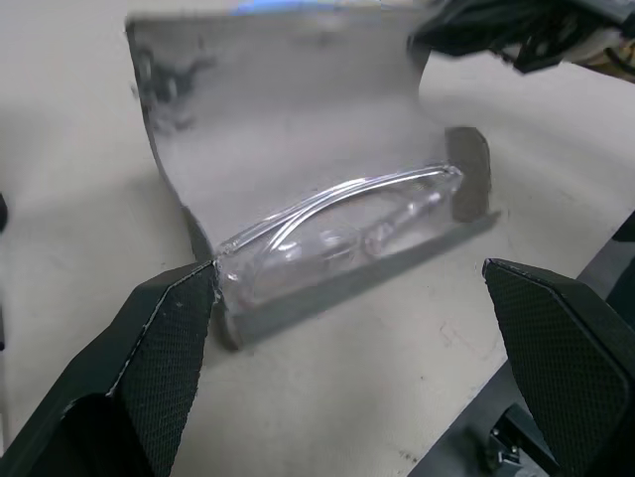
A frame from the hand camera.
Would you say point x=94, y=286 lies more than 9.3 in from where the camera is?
No
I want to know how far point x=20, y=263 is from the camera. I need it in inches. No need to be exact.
7 in from the camera.
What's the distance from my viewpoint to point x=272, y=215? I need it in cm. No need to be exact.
That's 20 cm.
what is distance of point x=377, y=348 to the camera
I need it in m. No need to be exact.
0.16 m or so.
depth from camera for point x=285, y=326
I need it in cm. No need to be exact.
The camera is 16 cm from point x=285, y=326.
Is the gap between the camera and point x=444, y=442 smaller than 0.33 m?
Yes
